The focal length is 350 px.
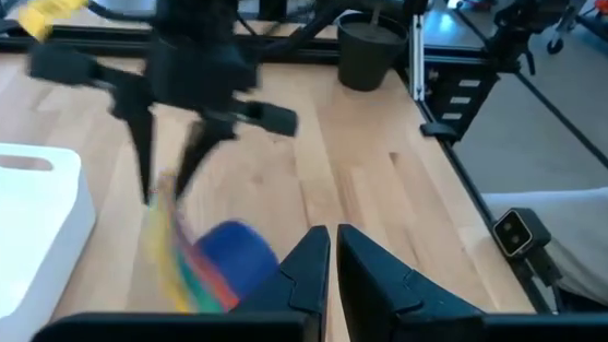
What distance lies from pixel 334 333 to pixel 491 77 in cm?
66.3

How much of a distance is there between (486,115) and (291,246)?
2.122 m

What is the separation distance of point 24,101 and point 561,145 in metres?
2.411

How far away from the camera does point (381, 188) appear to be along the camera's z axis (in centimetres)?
47.7

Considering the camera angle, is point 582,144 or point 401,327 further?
point 582,144

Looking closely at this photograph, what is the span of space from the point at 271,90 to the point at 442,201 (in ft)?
1.088

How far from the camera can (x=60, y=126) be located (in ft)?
1.602

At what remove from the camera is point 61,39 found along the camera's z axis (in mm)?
625

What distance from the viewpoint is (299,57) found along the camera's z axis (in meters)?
0.678

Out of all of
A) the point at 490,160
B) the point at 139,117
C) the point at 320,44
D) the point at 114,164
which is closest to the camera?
the point at 139,117

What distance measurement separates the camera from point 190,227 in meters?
0.399

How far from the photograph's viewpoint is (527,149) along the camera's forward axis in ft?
6.413

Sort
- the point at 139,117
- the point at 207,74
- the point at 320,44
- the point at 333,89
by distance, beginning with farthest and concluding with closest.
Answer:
the point at 320,44 > the point at 333,89 > the point at 139,117 > the point at 207,74

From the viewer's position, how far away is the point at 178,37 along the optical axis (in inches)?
8.82

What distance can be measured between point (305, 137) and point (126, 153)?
249 millimetres

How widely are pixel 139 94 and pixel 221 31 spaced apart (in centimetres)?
7.2

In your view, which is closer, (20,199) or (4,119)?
(20,199)

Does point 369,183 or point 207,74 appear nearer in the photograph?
point 207,74

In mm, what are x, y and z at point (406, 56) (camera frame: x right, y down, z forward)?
(197, -219, 685)

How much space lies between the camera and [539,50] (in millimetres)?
2915

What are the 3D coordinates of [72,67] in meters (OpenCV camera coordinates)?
(-0.145, -0.065, 0.221)

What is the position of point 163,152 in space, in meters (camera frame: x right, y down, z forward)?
(-0.190, -0.025, 0.476)

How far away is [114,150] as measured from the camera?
0.469 metres
